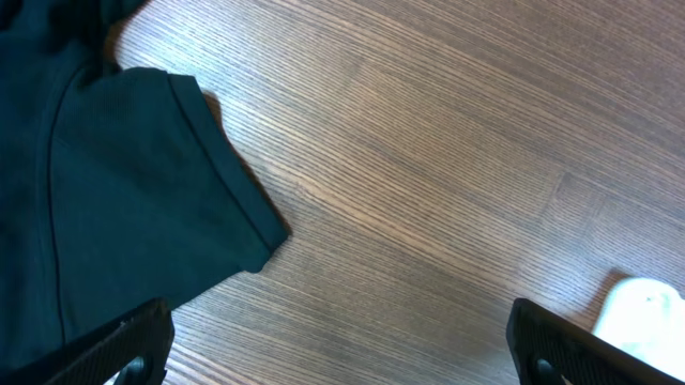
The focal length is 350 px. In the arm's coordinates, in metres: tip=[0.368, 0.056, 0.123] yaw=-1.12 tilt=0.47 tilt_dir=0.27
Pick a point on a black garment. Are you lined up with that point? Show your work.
Black garment: at (139, 217)
Where the gripper would land: (322, 244)
Offset right in the image ≈ -0.112 m
Offset up in the image ≈ 0.019 m
Image right, in the arm's axes = (cos(yaw), sin(yaw)) = (cos(-1.12), sin(-1.12)) = (0.436, -0.900)
Image up, in the arm's axes = (-sin(yaw), cos(yaw)) = (0.900, 0.436)
Move = offset right * image right + offset up * image up = -0.112 * (0.436, -0.900) + 0.019 * (0.900, 0.436) = (-0.032, 0.109) m
Goal = tip + move = (0.368, 0.056) + (-0.032, 0.109) = (0.336, 0.165) m
Length of the move = sqrt((-0.032)^2 + 0.109^2) = 0.114 m
Lined up (within 0.02 m)? 0.114 >= 0.02, so no
